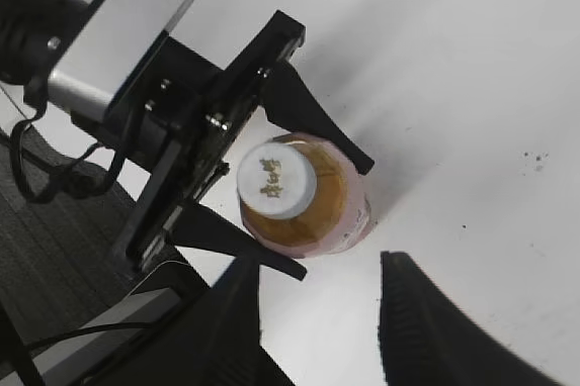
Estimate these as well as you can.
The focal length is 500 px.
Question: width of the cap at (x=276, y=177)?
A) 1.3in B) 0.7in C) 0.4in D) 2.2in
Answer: A)

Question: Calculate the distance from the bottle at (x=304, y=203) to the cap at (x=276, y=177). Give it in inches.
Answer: 0.6in

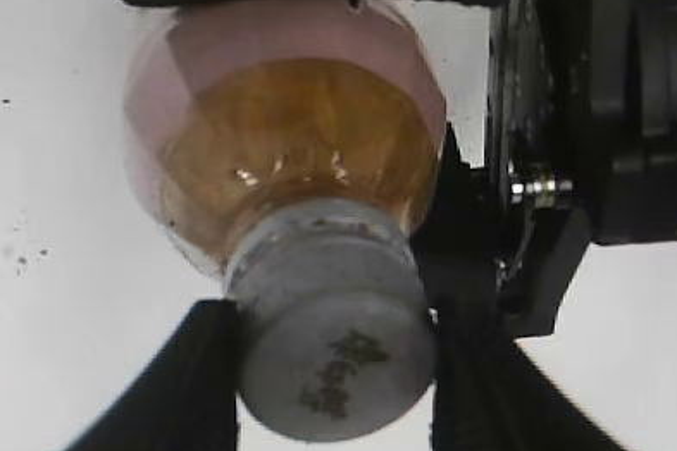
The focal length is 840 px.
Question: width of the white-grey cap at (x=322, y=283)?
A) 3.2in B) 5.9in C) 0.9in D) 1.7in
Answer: C)

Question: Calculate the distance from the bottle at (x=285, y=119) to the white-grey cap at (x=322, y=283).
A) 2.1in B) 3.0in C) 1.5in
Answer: C)

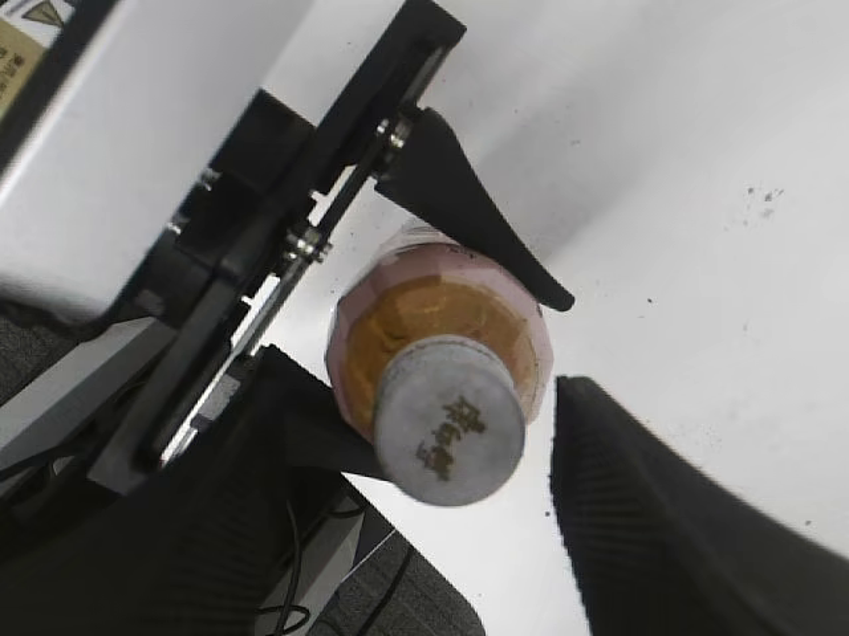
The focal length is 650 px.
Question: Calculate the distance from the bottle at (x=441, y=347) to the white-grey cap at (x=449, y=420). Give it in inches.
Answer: 0.6in

